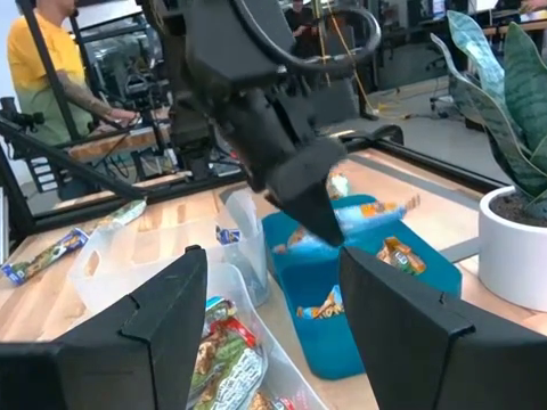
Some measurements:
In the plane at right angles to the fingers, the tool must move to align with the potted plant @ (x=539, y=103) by 20 cm right and 3 cm up.
